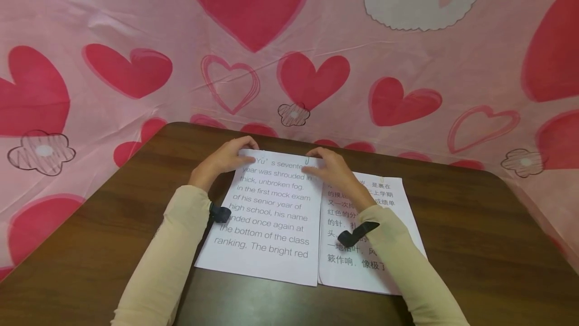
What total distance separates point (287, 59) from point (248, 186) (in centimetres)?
32.5

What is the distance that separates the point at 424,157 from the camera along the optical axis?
62.6cm

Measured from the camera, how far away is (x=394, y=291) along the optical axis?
357 mm

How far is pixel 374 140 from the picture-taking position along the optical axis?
597 mm

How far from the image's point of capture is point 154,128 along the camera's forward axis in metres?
0.579

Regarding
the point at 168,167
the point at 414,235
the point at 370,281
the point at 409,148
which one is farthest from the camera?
the point at 409,148

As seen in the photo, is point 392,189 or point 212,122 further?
point 212,122

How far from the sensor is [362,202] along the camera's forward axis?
1.286 feet

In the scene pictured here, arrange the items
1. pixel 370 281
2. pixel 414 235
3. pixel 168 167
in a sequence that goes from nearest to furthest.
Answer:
pixel 370 281 → pixel 414 235 → pixel 168 167

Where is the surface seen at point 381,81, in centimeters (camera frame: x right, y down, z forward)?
(20.4, -20.0, 46.7)

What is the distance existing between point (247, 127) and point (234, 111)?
63 mm

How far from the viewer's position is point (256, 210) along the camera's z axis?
0.447 meters

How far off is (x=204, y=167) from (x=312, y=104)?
312 mm

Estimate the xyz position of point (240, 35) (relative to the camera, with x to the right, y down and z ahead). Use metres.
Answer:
(-0.103, -0.288, 0.431)

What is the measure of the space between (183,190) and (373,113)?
469mm

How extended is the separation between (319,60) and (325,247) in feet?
1.387

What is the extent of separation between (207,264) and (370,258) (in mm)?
298

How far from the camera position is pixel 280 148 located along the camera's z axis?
60.5 centimetres

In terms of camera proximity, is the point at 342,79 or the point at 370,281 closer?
the point at 370,281

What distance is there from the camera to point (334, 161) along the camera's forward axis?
0.440 meters

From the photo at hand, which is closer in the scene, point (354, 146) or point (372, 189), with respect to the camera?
point (372, 189)

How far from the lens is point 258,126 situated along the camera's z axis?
615mm

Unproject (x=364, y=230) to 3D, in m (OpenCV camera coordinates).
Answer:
(0.129, 0.131, 0.365)
